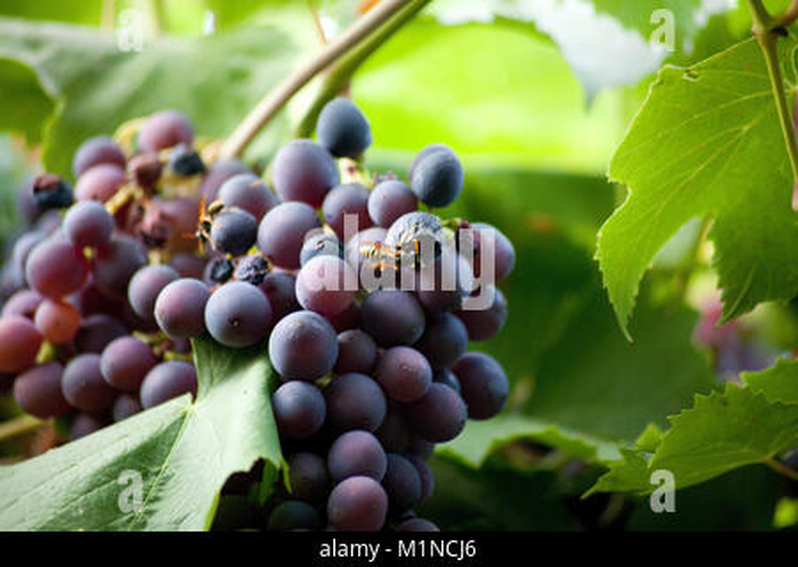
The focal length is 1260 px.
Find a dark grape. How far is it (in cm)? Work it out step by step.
Pixel: (304, 346)
Endpoints: (270, 355), (336, 339)
Size in pixels = √((336 − 270)² + (355 − 339)²) = 68 px
Real size ≈ 1.6 cm
Distance from the camera = focal length × real size / size in pixels = 1260 × 1.6 / 68 = 29.6 cm
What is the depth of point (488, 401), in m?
0.34
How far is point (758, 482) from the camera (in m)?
0.39
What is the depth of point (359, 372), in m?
0.31
